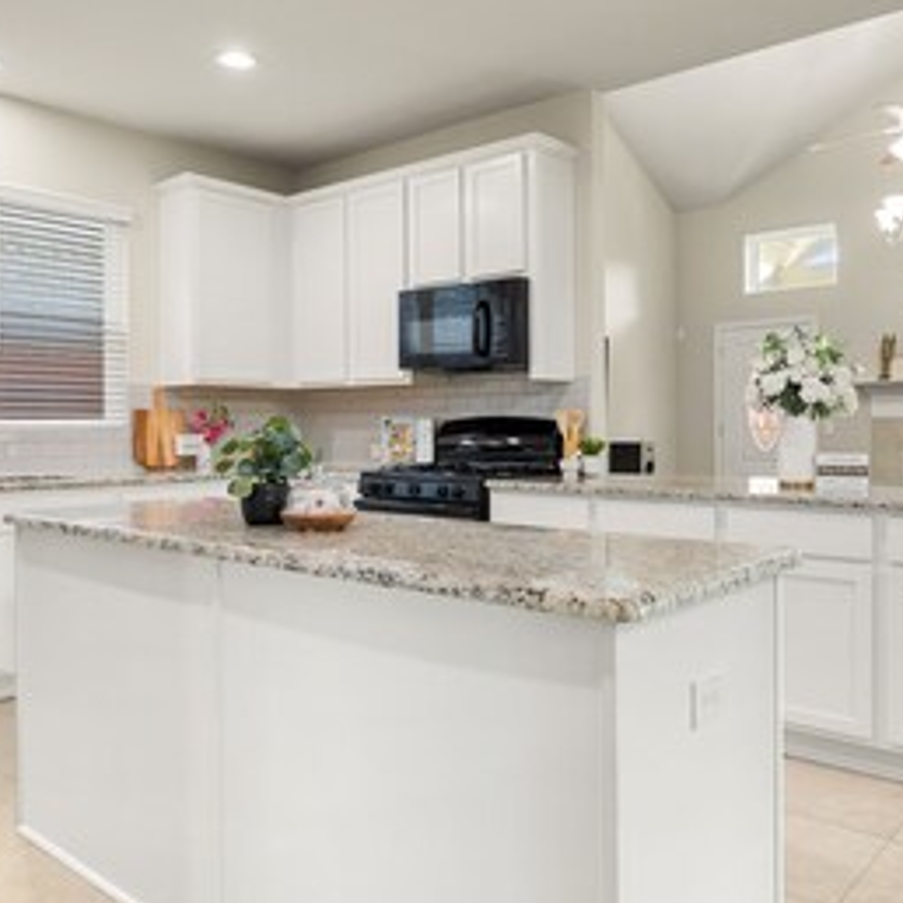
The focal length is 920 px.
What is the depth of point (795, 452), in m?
3.44
